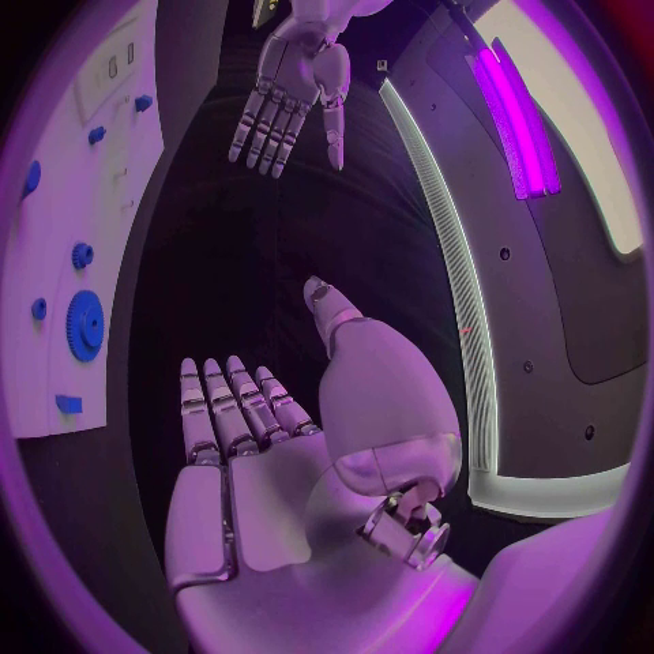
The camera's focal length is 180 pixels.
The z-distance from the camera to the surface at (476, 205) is 91.9 cm.
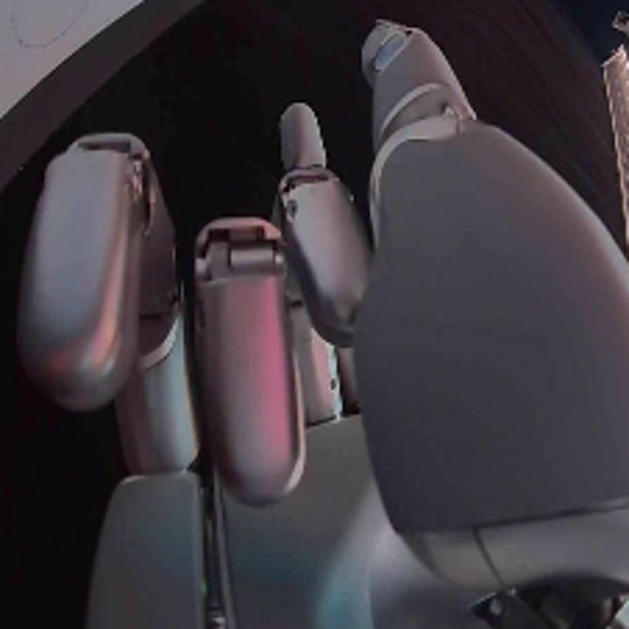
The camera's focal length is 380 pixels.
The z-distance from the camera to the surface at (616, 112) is 163.2 cm.
